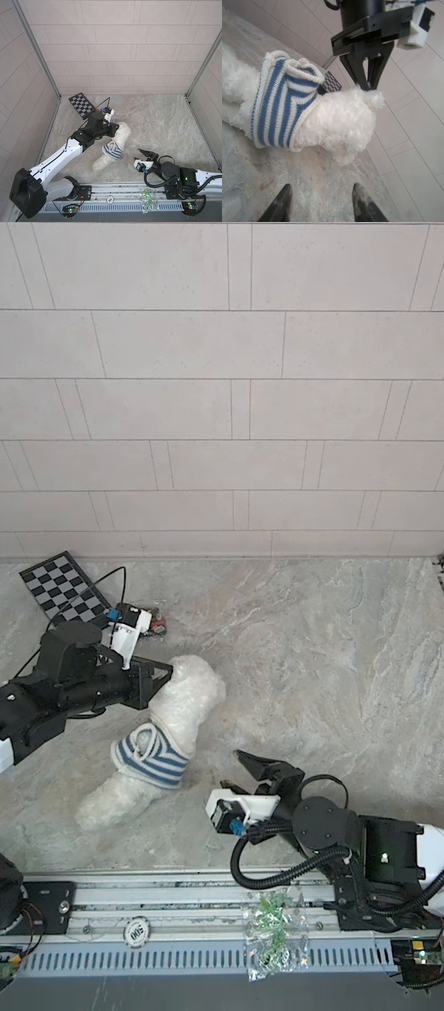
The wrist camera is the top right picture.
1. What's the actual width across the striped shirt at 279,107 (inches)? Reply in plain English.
In reality, the striped shirt at 279,107 is 3.0 in wide.
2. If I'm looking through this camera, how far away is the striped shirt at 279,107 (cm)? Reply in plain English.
From the lens, the striped shirt at 279,107 is about 16.4 cm away.
